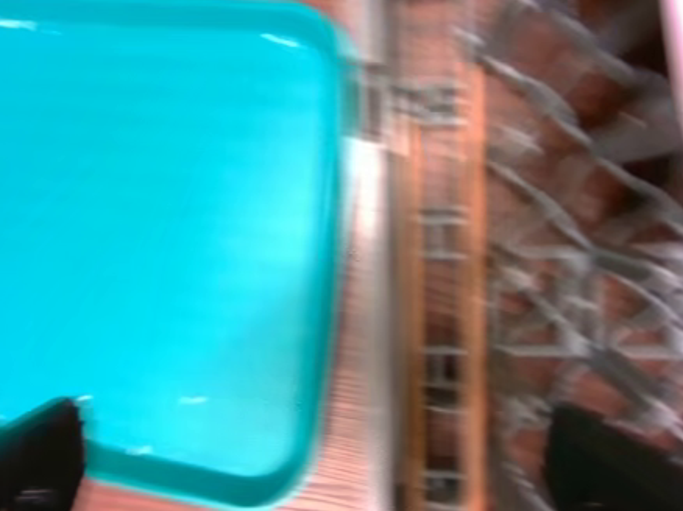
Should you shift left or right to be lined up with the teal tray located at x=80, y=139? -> For the teal tray located at x=80, y=139, it's left.
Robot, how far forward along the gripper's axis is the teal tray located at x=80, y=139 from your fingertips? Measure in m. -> Approx. 0.247 metres.
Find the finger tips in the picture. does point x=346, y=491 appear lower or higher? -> Point x=346, y=491 is lower in the picture.
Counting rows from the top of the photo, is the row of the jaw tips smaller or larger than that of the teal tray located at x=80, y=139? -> The row number is larger for the jaw tips.
